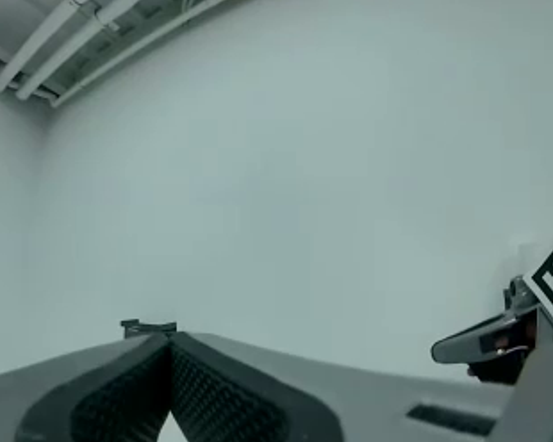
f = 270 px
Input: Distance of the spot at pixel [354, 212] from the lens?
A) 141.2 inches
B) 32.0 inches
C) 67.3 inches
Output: B
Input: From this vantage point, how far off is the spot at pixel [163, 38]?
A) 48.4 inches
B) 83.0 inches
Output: A
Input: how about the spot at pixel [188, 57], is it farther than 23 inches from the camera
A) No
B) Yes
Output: B
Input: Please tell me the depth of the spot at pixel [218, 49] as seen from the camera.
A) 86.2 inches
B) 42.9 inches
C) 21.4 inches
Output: B
